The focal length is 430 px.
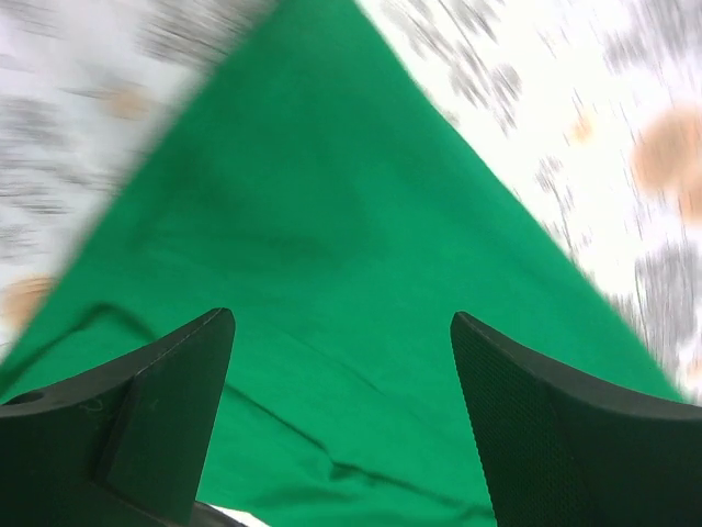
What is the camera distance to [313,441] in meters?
0.264

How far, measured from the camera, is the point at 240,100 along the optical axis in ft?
0.539

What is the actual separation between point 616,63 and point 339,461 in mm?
261

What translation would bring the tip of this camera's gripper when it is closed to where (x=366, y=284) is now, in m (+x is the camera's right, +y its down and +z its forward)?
(0.014, -0.009, 0.067)

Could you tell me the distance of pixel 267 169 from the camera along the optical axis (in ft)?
0.586

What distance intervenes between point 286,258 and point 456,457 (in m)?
0.196

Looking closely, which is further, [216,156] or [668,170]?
[668,170]

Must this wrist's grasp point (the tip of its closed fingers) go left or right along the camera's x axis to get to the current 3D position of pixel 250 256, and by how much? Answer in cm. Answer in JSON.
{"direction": "left", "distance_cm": 4.1}

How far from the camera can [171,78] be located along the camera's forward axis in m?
0.157

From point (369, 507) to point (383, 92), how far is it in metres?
0.272

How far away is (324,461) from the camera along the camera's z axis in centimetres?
26.9

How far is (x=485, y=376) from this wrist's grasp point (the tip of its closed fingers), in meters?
0.055

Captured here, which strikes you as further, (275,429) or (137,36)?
(275,429)

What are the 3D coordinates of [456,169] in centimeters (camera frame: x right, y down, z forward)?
(5.1, -4.4, 19.3)

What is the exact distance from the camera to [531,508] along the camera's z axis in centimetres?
8.5

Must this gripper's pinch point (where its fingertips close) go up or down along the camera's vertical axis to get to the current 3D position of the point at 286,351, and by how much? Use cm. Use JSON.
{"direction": "down", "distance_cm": 2.7}

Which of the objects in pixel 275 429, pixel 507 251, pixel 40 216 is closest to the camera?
pixel 40 216

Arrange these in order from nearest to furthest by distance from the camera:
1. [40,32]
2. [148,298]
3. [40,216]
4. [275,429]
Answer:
[40,32]
[40,216]
[148,298]
[275,429]

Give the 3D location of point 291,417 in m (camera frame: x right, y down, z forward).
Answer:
(-0.030, 0.088, 0.250)

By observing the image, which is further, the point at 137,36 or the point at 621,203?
the point at 621,203

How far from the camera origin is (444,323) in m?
0.237

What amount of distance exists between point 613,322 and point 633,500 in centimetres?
23.6

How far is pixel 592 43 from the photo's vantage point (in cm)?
17.5

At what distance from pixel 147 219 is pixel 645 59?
0.223 m

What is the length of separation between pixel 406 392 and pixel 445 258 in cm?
9.1

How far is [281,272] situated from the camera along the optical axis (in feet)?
0.672

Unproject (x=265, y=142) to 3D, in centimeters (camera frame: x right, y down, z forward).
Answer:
(-3.1, -5.0, 17.3)
